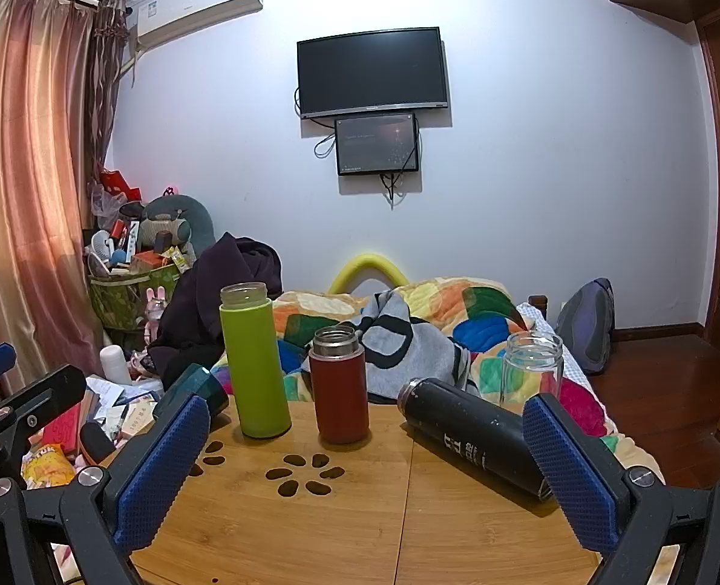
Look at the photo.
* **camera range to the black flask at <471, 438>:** 0.3 m
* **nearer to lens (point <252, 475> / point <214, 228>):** Point <252, 475>
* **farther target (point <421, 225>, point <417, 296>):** Point <421, 225>
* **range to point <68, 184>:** 1.6 m
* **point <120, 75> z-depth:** 1.8 m
